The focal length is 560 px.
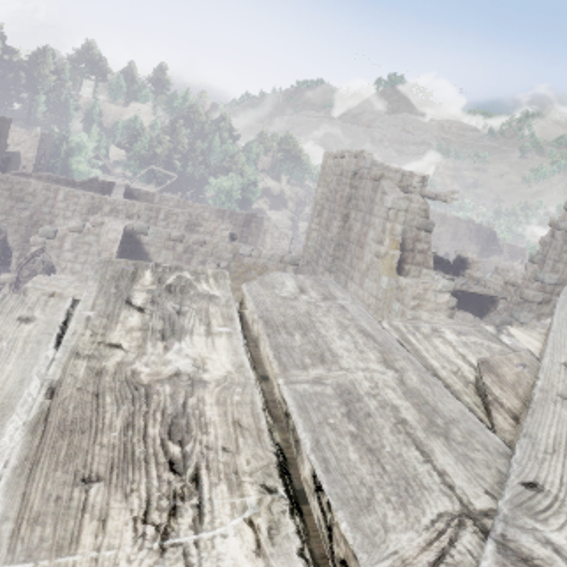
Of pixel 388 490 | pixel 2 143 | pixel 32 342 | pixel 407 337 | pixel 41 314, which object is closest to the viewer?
pixel 388 490

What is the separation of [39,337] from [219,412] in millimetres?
731

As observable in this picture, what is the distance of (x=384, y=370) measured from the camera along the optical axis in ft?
6.28

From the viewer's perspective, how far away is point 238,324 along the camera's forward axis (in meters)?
2.22

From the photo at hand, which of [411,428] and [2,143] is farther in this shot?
[2,143]

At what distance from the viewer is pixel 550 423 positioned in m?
1.35

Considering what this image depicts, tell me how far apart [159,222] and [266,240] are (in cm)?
929

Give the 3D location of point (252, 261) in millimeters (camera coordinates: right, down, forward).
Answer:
(-1373, -1249, 30650)

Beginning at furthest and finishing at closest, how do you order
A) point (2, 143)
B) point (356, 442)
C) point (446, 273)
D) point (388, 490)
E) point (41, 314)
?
point (2, 143), point (446, 273), point (41, 314), point (356, 442), point (388, 490)

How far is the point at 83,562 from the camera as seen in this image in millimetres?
1117

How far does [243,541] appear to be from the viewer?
1167mm

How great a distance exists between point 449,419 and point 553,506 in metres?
0.60

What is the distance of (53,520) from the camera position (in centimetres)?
122

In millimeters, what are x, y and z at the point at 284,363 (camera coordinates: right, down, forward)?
(20, 248, 1864)

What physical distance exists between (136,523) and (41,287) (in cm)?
1488

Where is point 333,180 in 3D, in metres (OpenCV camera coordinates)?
(2.76, -5.43, 29.24)

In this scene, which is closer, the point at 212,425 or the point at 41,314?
the point at 212,425

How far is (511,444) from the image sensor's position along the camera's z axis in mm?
1614

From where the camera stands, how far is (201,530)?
3.91ft

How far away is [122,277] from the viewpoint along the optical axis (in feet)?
8.40

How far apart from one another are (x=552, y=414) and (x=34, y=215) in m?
33.7

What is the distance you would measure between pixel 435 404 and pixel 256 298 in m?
1.07
